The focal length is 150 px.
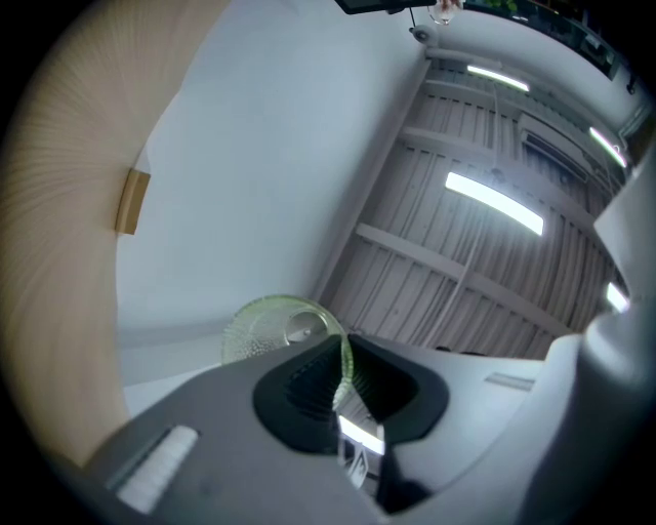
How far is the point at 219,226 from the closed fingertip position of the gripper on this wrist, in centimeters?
92.8

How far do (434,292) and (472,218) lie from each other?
106.2 centimetres

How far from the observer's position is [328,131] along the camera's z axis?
3.348 feet

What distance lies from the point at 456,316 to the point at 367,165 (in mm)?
2119

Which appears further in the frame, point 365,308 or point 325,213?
point 365,308

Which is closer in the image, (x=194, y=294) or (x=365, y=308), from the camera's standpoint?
(x=194, y=294)

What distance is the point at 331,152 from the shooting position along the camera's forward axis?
115.6 cm

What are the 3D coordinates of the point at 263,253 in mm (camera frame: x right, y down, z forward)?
(-523, -41, 1074)

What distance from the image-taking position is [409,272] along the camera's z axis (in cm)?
181.5

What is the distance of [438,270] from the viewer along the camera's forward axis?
1517mm

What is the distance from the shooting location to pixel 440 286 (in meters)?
1.639

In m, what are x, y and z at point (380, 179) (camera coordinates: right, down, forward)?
(0.590, -1.028, 1.827)

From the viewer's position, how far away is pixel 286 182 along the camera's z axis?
3.184ft

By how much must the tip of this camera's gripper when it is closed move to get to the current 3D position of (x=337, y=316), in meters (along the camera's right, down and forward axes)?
(0.030, 0.766, 2.022)

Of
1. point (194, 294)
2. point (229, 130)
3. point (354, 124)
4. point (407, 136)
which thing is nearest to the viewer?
point (229, 130)

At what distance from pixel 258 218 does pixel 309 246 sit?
2.015 ft

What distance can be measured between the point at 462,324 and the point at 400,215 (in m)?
1.595

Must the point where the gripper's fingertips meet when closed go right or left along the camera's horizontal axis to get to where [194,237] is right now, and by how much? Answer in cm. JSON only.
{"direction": "left", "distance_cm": 73.4}

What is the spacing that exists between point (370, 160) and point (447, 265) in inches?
59.05

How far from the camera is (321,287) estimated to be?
6.104ft

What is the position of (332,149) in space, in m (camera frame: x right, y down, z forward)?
(-0.021, -0.936, 1.148)

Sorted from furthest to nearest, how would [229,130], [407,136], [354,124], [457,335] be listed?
1. [407,136]
2. [457,335]
3. [354,124]
4. [229,130]

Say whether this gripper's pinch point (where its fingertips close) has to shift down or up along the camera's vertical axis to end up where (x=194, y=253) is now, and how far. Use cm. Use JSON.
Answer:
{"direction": "up", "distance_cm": 8.3}

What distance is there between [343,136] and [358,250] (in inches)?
54.49

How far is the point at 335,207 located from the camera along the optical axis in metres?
1.547

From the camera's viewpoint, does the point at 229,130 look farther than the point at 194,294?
No

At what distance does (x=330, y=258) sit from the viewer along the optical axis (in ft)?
6.071
